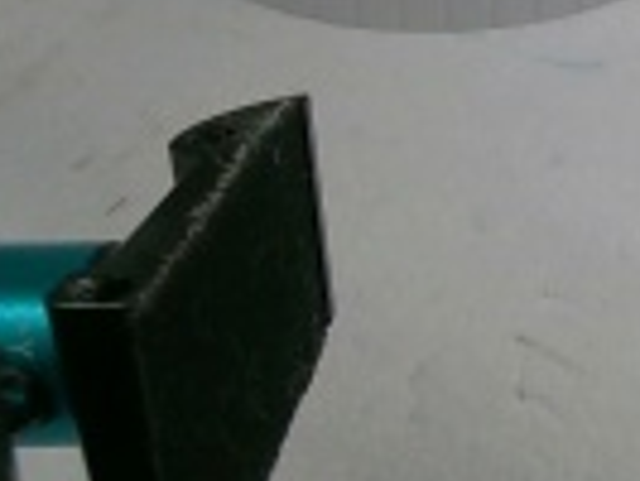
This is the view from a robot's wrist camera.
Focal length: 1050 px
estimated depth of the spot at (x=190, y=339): 8.6 centimeters
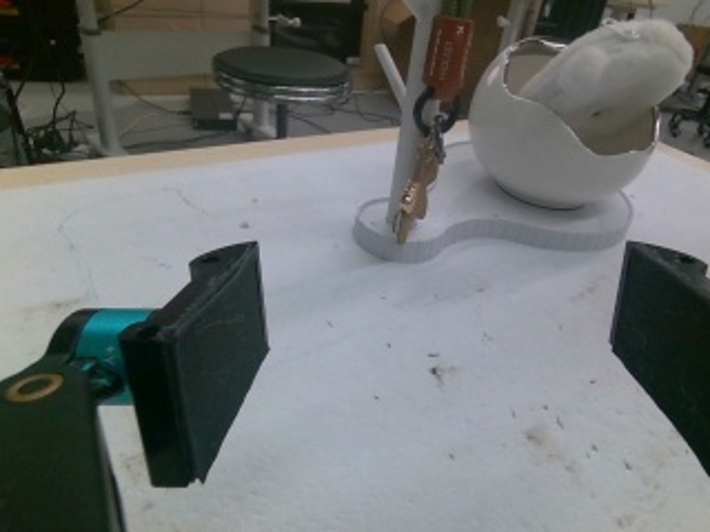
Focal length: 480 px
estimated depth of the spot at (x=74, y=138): 178.7 centimeters
